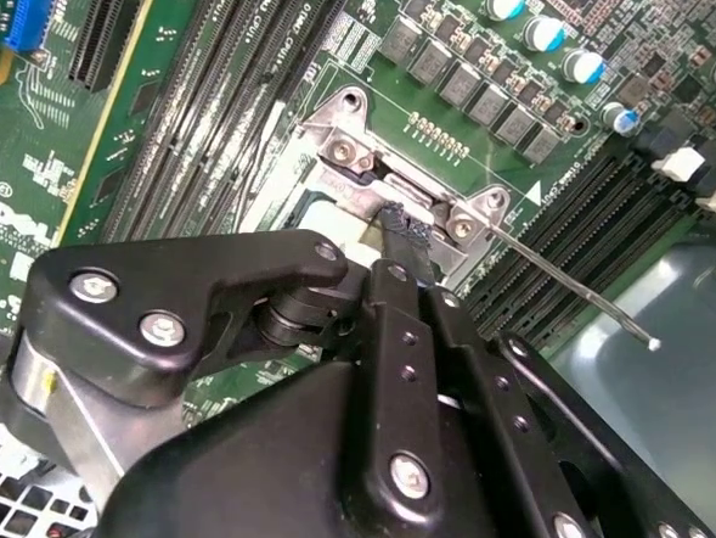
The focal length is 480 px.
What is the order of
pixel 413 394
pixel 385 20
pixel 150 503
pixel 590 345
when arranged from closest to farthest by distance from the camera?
pixel 150 503, pixel 413 394, pixel 385 20, pixel 590 345

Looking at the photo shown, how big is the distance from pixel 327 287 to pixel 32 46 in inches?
4.33

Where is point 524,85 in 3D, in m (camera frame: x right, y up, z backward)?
(0.048, 0.053, -0.140)

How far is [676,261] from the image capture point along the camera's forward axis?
0.542ft

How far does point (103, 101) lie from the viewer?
14.5 centimetres

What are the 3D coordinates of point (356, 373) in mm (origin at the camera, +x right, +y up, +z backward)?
(0, -19, -86)

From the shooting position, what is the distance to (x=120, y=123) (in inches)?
4.89

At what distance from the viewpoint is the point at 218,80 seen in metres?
0.139

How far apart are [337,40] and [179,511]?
0.124 metres

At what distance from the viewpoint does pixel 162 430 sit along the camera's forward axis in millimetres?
69

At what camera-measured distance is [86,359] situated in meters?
0.066

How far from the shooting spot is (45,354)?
69mm

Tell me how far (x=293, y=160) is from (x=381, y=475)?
0.111 meters

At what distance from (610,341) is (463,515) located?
0.430ft

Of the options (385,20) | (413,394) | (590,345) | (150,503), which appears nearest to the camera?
(150,503)

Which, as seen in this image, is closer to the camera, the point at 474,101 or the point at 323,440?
the point at 323,440

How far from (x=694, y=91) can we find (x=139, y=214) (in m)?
0.175

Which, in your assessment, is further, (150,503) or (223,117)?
(223,117)

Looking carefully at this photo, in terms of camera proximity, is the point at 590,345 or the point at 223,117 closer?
the point at 223,117

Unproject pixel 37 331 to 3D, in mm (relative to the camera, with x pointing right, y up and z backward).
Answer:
(-46, -9, -68)

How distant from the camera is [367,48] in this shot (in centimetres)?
13.6

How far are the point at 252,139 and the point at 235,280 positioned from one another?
0.239ft

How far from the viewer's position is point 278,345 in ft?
0.356
